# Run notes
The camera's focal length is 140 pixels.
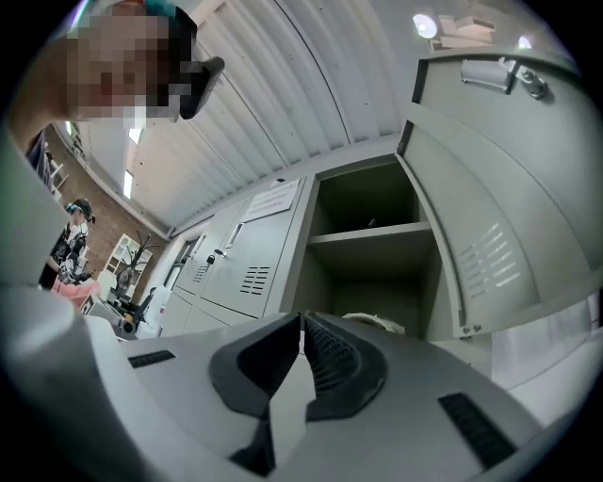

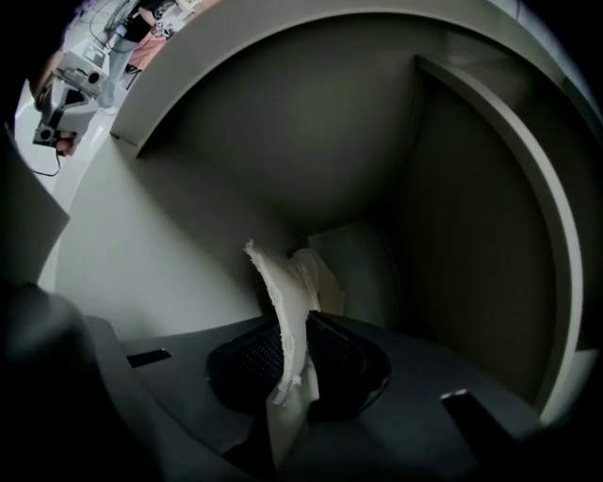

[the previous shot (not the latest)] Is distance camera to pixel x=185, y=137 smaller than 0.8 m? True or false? False
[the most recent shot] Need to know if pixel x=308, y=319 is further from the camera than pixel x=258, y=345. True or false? True
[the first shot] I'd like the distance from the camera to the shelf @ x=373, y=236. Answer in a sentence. I'd estimate 0.28 m.
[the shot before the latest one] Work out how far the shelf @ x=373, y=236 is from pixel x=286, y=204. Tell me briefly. 0.24 m or so.
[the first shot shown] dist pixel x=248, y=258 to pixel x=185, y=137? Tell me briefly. Roughly 2.24 m.
